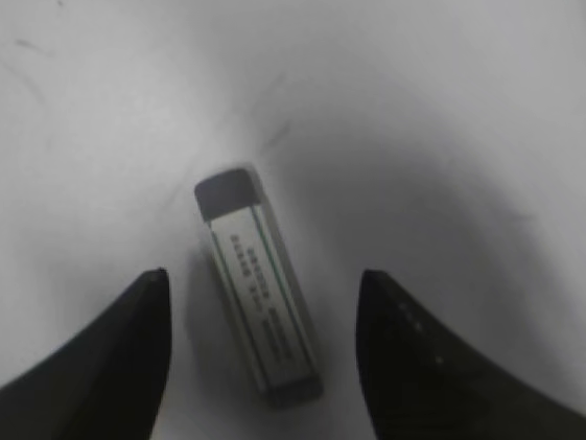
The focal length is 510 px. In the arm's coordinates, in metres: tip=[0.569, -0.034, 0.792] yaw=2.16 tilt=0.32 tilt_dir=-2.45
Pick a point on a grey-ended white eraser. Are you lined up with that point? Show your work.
Grey-ended white eraser: at (258, 299)
Where the gripper would land: (264, 307)
Error right in the picture: about -0.002 m
Error up in the picture: about 0.002 m
Picture right, in the arm's axes = (cos(yaw), sin(yaw)) = (cos(2.16), sin(2.16)) = (-0.556, 0.831)
Picture up, in the arm's axes = (-sin(yaw), cos(yaw)) = (-0.831, -0.556)
Move = error right * picture right + error up * picture up = -0.002 * (-0.556, 0.831) + 0.002 * (-0.831, -0.556) = (-0.001, -0.003) m
New position = tip + move = (0.569, -0.034) + (-0.001, -0.003) = (0.568, -0.037) m
Distance to move = sqrt((-0.001)^2 + (-0.003)^2) = 0.003 m
Lined up (within 0.02 m)? 0.003 < 0.02, so yes
